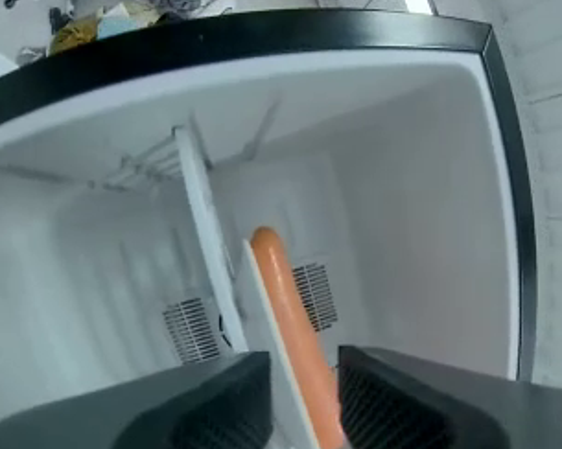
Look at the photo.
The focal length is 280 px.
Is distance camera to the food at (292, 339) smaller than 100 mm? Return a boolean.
False
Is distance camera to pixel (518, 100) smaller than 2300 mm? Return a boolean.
True
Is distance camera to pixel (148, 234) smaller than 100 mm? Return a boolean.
False
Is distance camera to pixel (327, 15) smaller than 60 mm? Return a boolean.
False
